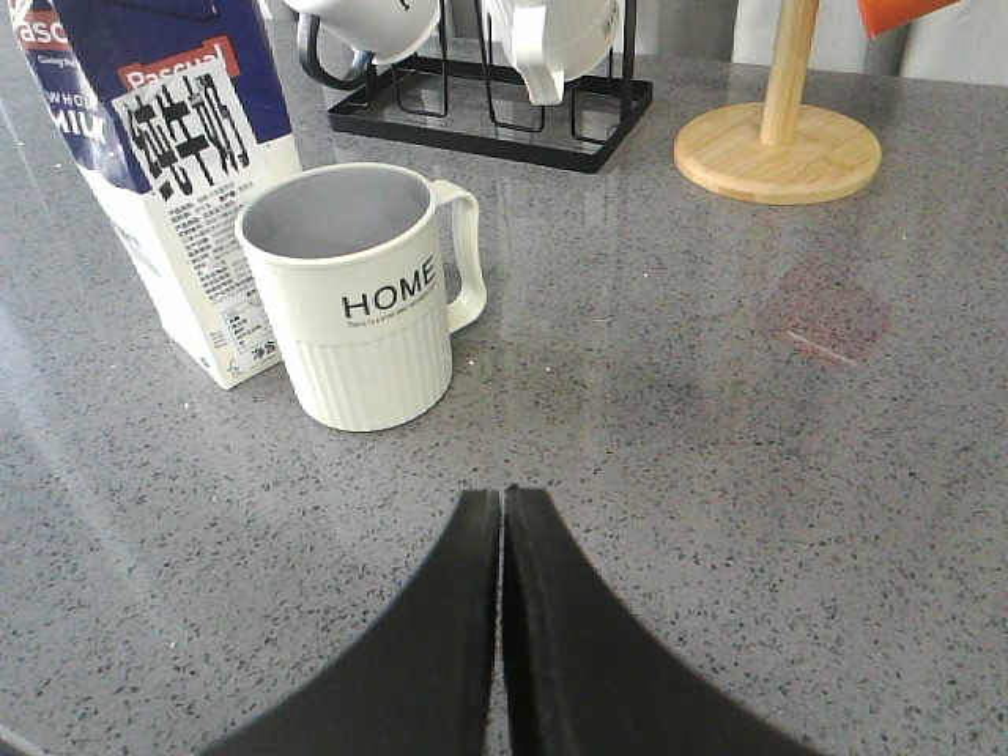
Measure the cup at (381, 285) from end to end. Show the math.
Physical size ≈ 12.0 cm
Opposite edges: (338, 166), (427, 409)
Apparent size = √((427 - 338)² + (409 - 166)²) = 259 px
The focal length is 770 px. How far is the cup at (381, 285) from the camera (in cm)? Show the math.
Depth = focal length × physical size / apparent size = 770 × 12.0 / 259 = 35.7 cm
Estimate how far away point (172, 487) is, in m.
0.339
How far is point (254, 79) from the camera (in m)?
0.338
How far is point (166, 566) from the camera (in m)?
0.308
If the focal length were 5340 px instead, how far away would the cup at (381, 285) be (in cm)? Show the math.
Depth = focal length × physical size / apparent size = 5340 × 12.0 / 259 = 247.4 cm
